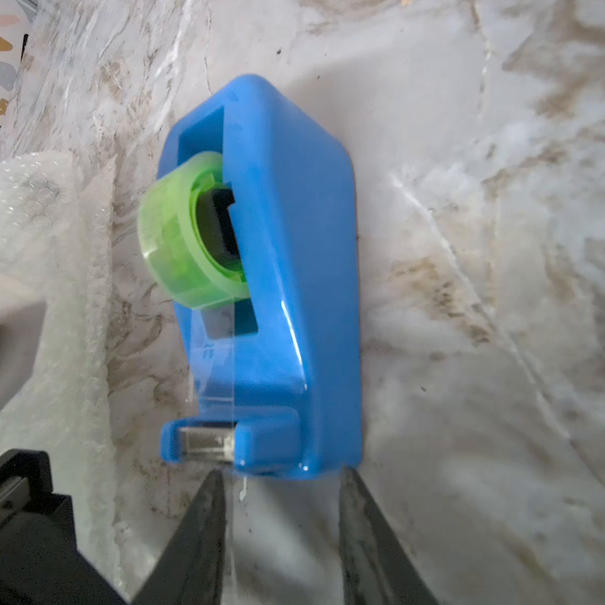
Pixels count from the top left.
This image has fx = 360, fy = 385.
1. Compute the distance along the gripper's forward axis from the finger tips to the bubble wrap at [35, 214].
15.4 cm
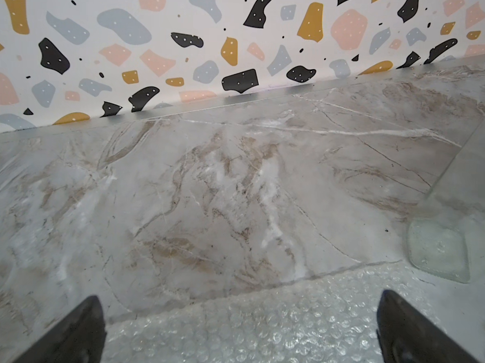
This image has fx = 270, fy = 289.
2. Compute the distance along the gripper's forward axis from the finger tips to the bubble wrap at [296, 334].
7.0 cm
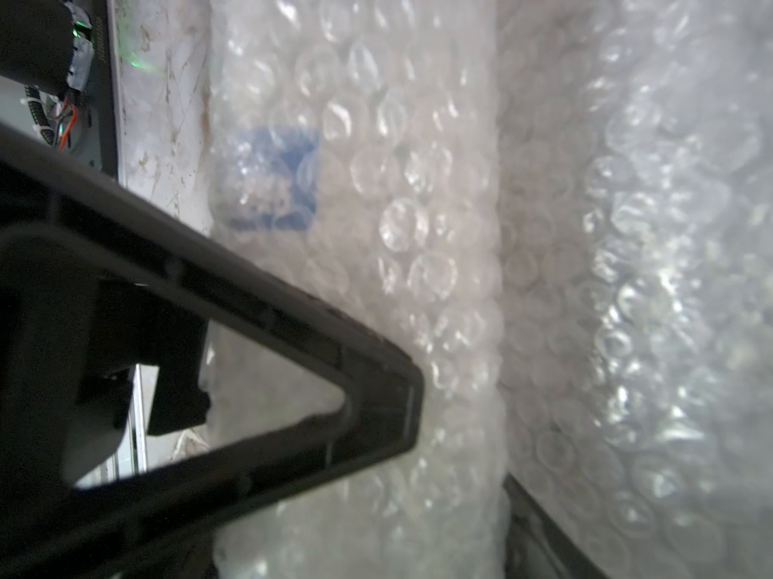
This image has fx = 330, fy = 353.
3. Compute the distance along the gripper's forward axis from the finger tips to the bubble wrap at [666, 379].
0.5 cm
